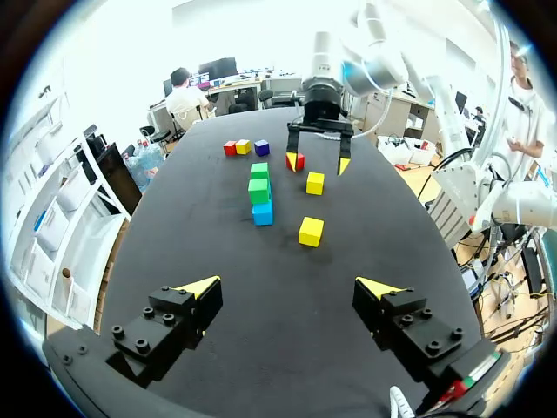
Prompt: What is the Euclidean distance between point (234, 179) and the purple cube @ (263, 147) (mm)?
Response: 121 mm

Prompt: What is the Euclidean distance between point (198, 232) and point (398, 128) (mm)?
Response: 2282 mm

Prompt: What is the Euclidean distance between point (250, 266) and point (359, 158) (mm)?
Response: 387 mm

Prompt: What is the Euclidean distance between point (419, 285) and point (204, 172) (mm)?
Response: 522 mm

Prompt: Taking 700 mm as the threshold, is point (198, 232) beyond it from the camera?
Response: no

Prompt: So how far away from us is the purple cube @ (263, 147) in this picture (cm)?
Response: 45.2 cm

